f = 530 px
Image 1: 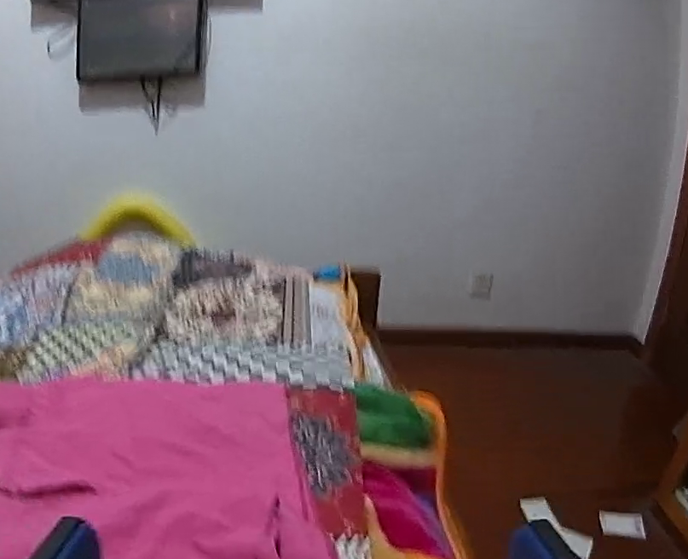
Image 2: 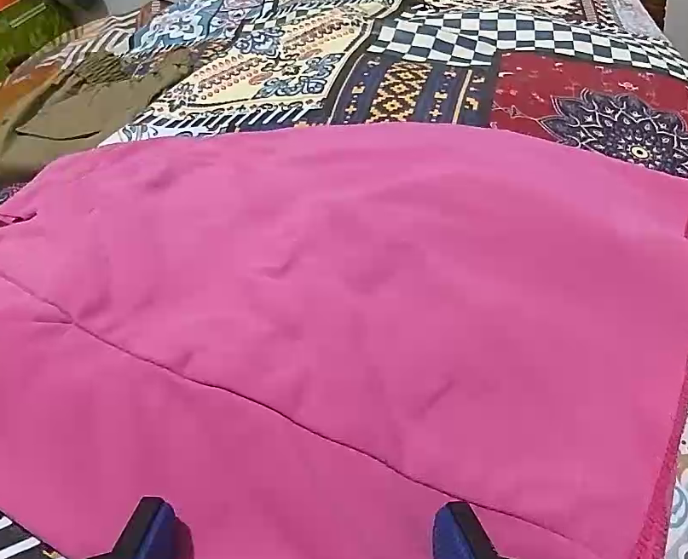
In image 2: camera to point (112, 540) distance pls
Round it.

0.1 meters from the camera.

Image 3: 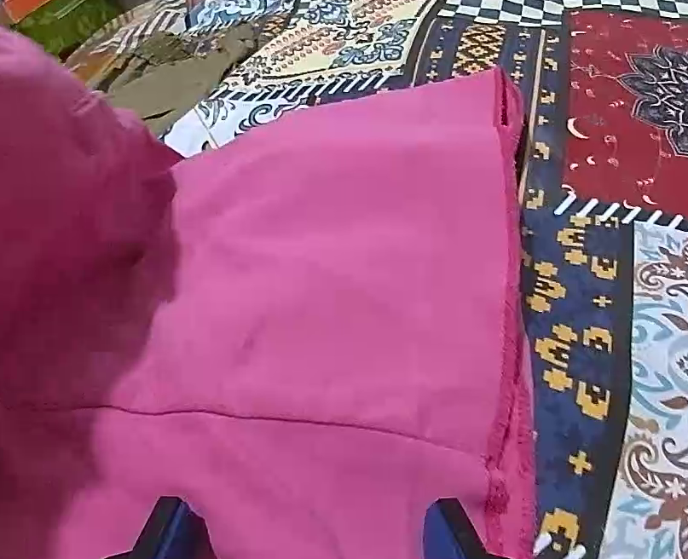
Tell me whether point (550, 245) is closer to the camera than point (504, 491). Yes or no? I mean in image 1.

No

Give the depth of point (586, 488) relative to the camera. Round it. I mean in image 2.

It's 0.1 meters away.

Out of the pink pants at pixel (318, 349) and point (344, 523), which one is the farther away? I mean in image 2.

It would be the pink pants at pixel (318, 349).

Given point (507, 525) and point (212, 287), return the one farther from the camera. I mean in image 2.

Point (212, 287).

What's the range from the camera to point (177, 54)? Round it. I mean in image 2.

Depth: 0.5 meters.

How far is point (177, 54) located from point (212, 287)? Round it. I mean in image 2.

It comes to 0.4 meters.

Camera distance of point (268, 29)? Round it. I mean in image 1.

Depth: 1.5 meters.

